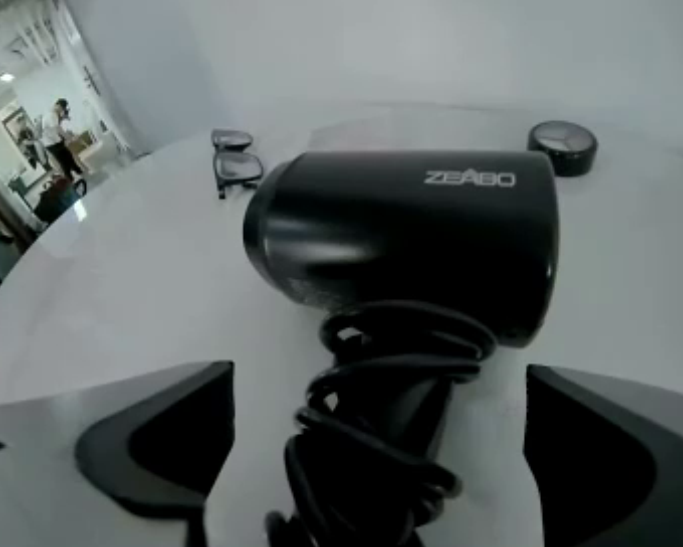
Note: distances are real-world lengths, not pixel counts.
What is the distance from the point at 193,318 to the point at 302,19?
0.471 m

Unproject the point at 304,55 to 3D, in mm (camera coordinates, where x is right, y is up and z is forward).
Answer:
(-73, 376, 445)

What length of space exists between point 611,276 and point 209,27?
30.24 inches

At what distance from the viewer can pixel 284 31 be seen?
0.421m

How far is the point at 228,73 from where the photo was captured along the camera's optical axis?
568mm

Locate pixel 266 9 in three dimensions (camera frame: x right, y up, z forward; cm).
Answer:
(-14.3, 44.5, 39.7)

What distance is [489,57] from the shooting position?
12.42 inches

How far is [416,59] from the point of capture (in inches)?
14.39

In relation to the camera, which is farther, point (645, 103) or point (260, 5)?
point (260, 5)

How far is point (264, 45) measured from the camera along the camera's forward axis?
18.16 inches

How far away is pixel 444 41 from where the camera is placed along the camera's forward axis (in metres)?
0.325

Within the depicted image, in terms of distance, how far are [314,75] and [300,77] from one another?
0.033m

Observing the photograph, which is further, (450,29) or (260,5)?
(260,5)

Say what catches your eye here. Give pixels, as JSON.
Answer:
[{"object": "hair dryer", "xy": [410, 234]}]

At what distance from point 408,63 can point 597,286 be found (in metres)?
0.391

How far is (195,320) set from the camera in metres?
0.287

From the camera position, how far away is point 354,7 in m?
0.337
